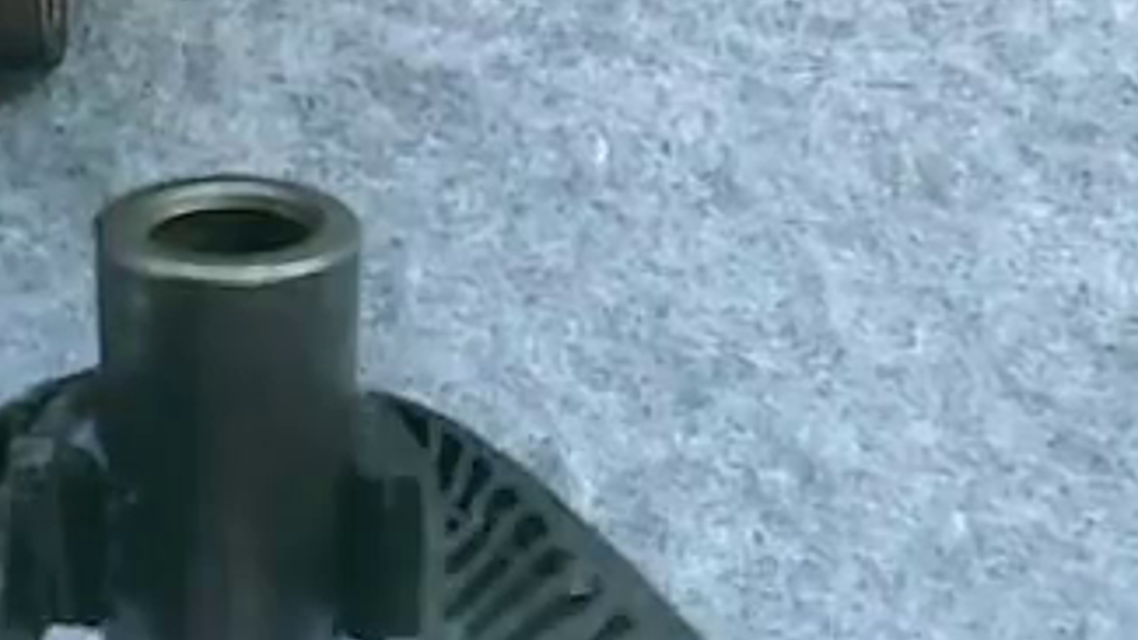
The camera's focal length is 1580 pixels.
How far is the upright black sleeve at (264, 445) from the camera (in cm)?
11.3
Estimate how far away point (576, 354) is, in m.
0.200
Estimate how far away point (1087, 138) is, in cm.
20.9
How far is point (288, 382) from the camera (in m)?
0.111
